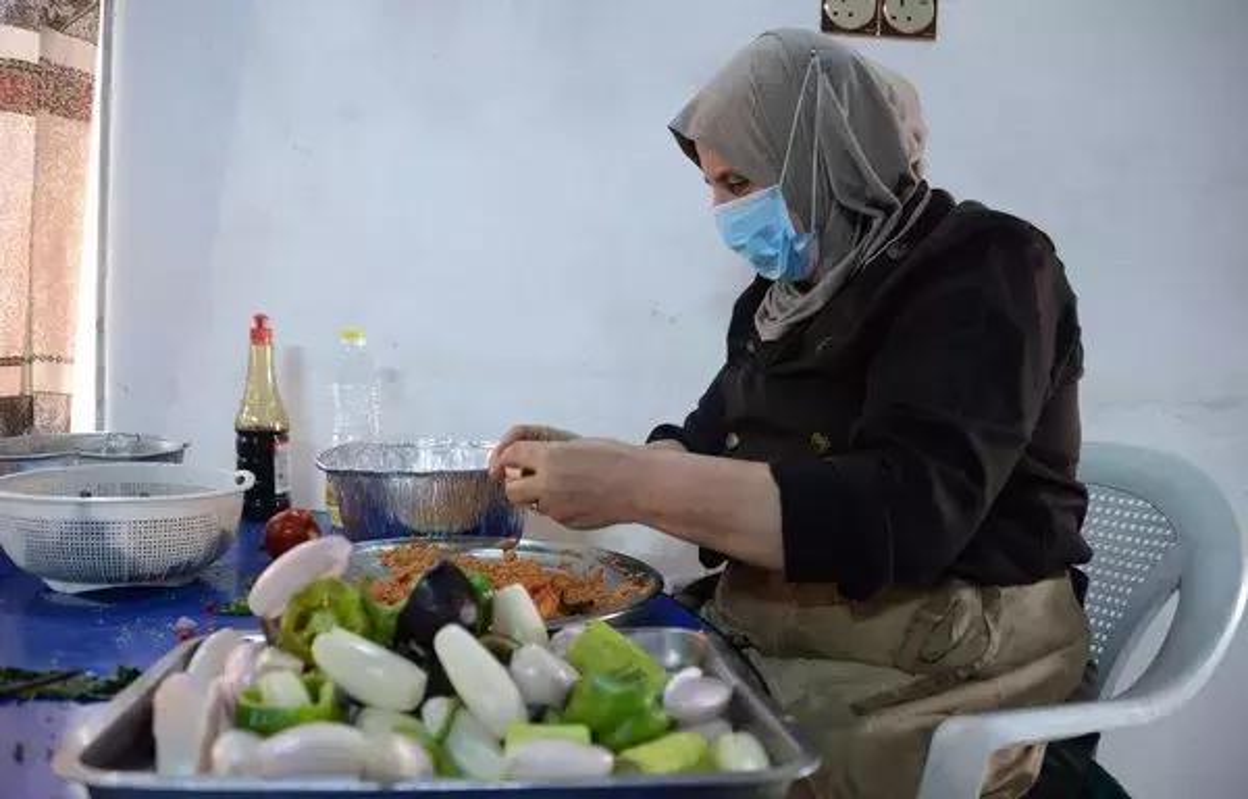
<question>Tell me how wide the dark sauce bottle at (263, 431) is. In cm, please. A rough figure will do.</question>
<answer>About 8 cm.</answer>
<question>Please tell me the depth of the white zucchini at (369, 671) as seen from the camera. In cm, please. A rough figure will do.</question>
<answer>Approximately 145 cm.</answer>
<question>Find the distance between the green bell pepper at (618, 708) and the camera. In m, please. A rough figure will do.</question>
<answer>Looks like 1.45 m.</answer>
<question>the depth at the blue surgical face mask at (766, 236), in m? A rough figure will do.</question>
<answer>I'd estimate 2.06 m.</answer>
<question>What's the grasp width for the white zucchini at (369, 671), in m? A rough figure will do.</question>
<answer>Close to 0.05 m.</answer>
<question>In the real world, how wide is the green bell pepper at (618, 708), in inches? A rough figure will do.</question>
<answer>It measures about 3 in.</answer>
